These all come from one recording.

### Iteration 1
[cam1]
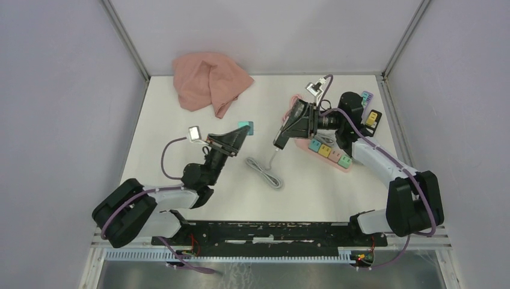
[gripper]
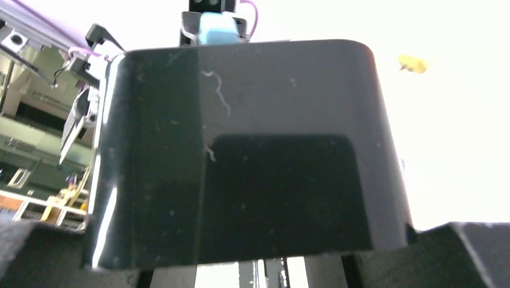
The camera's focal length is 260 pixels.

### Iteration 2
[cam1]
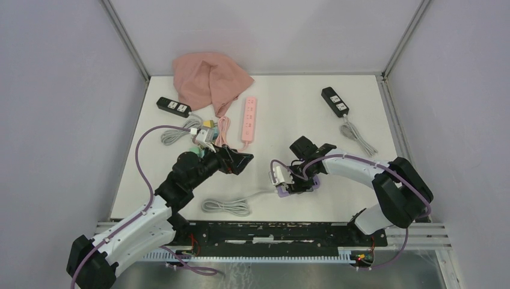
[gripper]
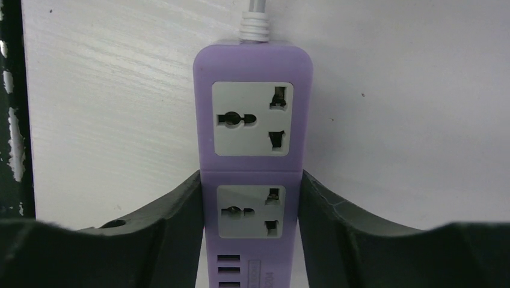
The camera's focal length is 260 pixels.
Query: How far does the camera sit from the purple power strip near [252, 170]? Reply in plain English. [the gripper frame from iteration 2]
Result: From the lens, the purple power strip near [252, 170] is about 0.120 m away.
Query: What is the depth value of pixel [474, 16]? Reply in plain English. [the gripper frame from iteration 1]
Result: The z-distance from the camera to pixel [474, 16] is 0.364 m.
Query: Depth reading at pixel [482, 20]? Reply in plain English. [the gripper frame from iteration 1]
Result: Pixel [482, 20] lies at roughly 0.353 m from the camera.
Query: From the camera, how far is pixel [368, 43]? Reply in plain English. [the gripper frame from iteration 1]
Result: Pixel [368, 43] lies at roughly 0.504 m from the camera.
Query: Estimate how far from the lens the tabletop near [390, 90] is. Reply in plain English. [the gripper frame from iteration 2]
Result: The range from the camera to the tabletop near [390, 90] is 0.138 m.
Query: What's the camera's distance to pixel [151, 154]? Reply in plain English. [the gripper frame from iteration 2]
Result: The camera's distance to pixel [151, 154] comes out to 0.152 m.
